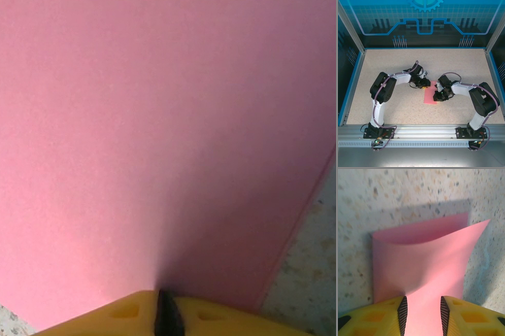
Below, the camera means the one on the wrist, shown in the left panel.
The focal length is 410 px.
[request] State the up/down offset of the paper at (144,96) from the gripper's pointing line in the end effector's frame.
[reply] Up: 0.049 m
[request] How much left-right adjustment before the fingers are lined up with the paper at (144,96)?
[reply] Left: 0.006 m
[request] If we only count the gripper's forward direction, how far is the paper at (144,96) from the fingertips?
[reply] 0.008 m
